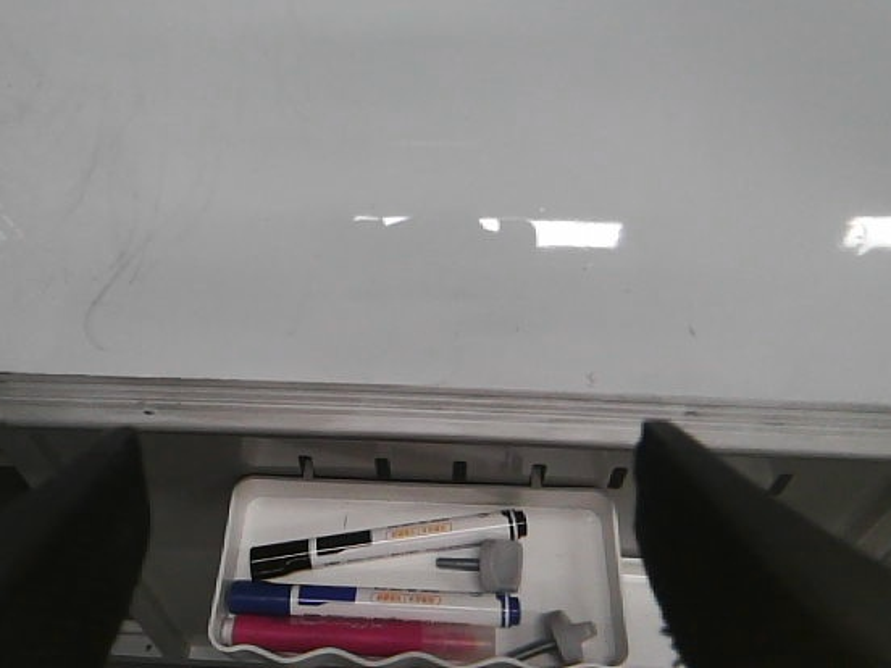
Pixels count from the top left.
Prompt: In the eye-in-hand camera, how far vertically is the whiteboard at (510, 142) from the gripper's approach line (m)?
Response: up: 0.015 meters

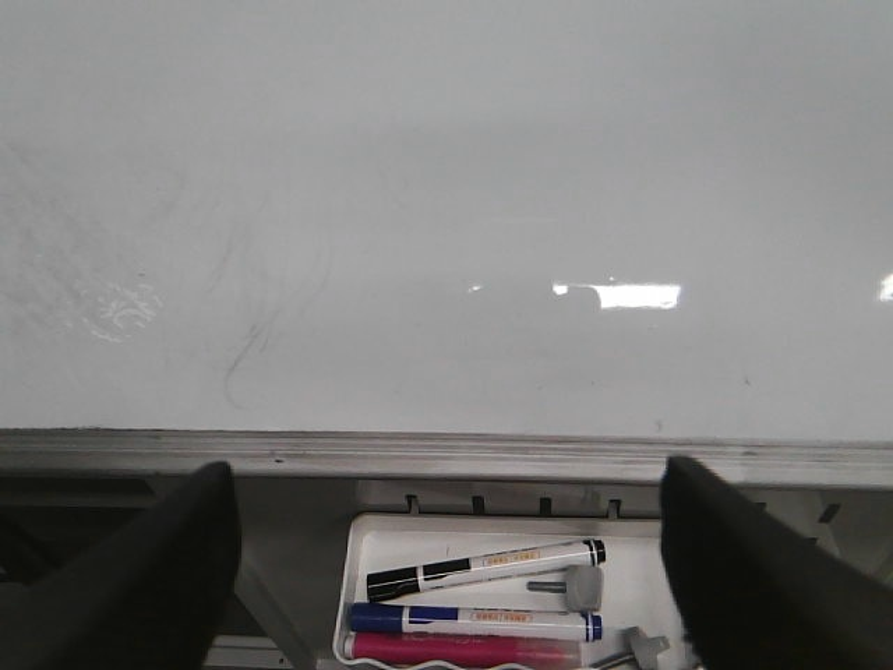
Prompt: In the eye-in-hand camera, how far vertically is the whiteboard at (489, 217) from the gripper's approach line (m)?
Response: up: 0.014 meters

